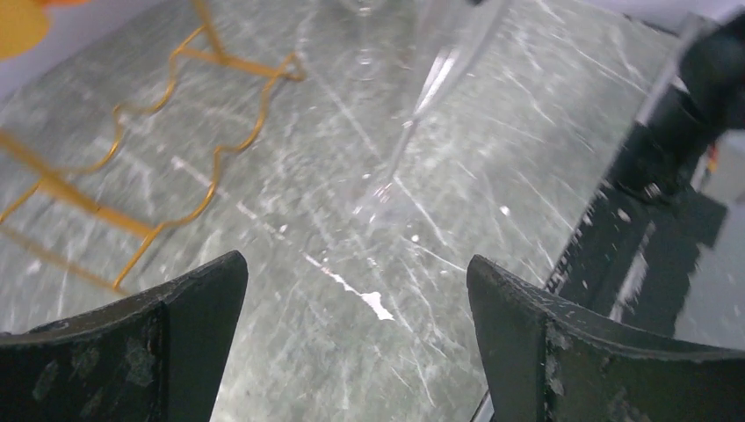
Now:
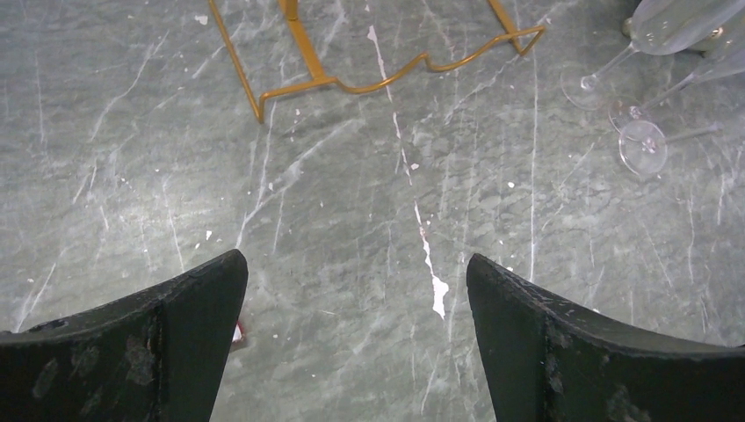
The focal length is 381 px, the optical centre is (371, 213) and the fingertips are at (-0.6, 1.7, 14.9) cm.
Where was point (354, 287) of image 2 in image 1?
[306, 359]
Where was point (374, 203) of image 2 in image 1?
[273, 282]
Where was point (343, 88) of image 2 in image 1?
[183, 222]
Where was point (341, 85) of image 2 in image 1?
[179, 221]
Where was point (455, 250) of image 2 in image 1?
[362, 260]
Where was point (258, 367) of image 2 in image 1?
out of view
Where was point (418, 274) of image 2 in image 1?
[348, 304]
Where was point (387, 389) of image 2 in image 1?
[393, 413]
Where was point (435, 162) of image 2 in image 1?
[296, 211]
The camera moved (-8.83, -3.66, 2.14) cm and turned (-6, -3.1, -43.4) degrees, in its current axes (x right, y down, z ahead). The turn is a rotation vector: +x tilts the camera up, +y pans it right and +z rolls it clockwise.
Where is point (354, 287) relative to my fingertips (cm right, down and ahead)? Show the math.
Same point in image 1: (306, 359)
Lens distortion: small
Without the rotation = (306, 359) rotated by (6, 3.1, 43.4) degrees = (261, 244)
Disparity in x = 261 - 354 = -93 px
Pixels from centre = 261 - 371 = -110 px
Depth = (focal length * move right - pixels from centre * move ahead) / disparity = (381 * (-8.83) - (-110) * 2.14) / (-93) = (-3364.23 - (-235.4)) / (-93) = -3128.83 / (-93) = 33.6 cm
Right of the camera = (x - centre x) * depth / focal length = (354 - 371) * 33.6 / 381 = -1.5 cm
Down from the camera = (y - centre y) * depth / focal length = (287 - 213) * 33.6 / 381 = 6.5 cm
From the fingertips = (right, down, depth) - fingertips = (-1.5, 6.5, 33.6) - (-0.6, 1.7, 14.9) = (-0.9, 4.8, 18.7) cm
Between the fingers? no
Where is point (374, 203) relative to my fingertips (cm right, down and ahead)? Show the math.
Same point in image 1: (273, 282)
Lens distortion: small
Without the rotation = (273, 282) rotated by (6, 3.1, 43.4) degrees = (287, 167)
Disparity in x = 287 - 374 = -87 px
Pixels from centre = 287 - 371 = -84 px
Depth = (focal length * move right - pixels from centre * move ahead) / disparity = (381 * (-8.83) - (-84) * 2.14) / (-87) = (-3364.23 - (-179.76)) / (-87) = -3184.47 / (-87) = 36.6 cm
Right of the camera = (x - centre x) * depth / focal length = (374 - 371) * 36.6 / 381 = 0.3 cm
Down from the camera = (y - centre y) * depth / focal length = (203 - 213) * 36.6 / 381 = -1.0 cm
From the fingertips = (right, down, depth) - fingertips = (0.3, -1.0, 36.6) - (-0.6, 1.7, 14.9) = (0.9, -2.7, 21.7) cm
Between the fingers? no
